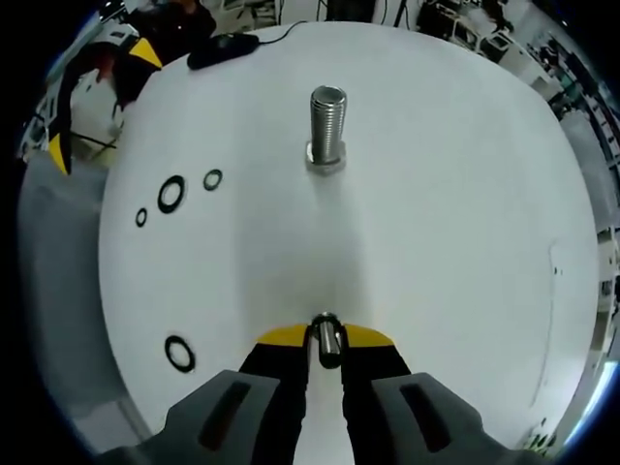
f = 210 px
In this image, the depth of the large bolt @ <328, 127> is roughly 10 cm.
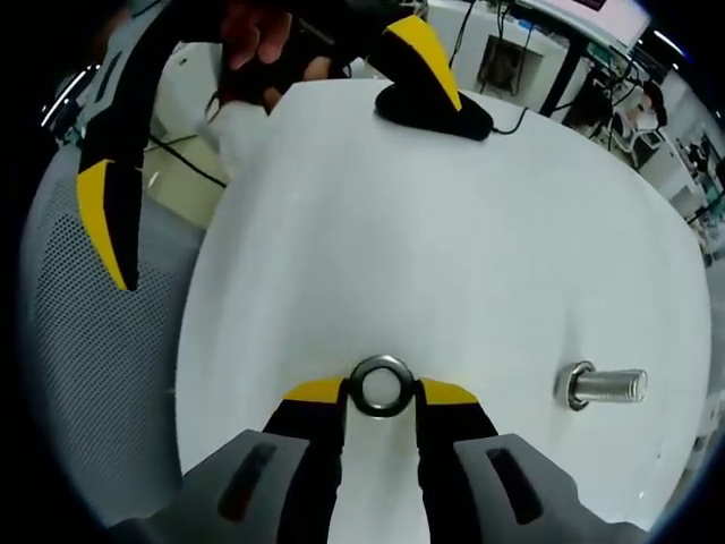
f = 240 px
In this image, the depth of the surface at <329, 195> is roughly 16 cm.
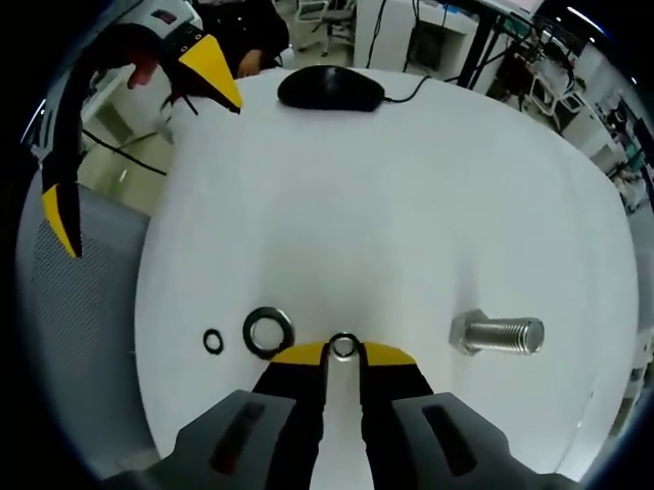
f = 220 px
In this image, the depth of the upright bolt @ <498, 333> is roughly 8 cm.
